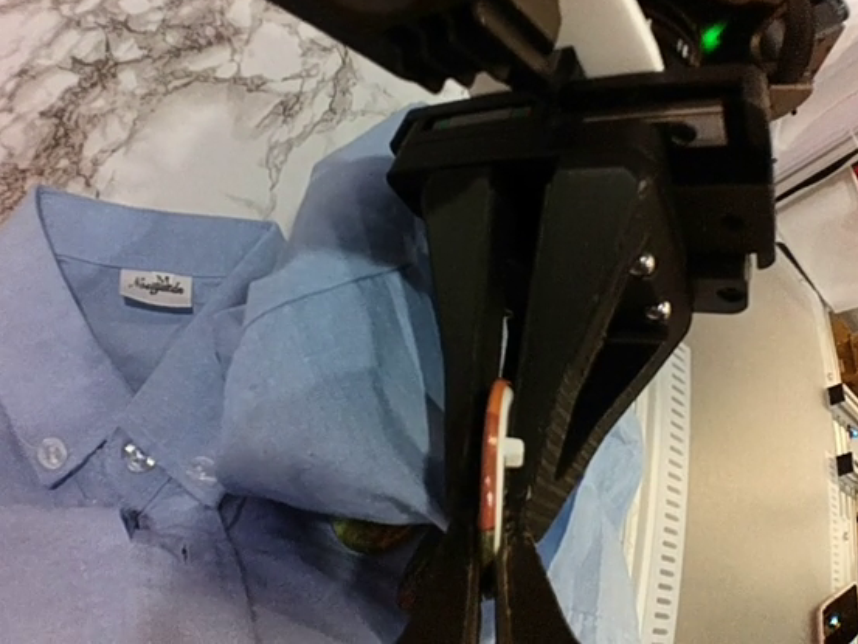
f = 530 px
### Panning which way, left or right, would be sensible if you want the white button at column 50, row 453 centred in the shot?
left

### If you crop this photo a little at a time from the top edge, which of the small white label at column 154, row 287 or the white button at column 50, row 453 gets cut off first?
the small white label

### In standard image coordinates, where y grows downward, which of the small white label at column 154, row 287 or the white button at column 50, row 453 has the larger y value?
the white button

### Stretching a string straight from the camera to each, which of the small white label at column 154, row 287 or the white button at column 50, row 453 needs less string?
the white button

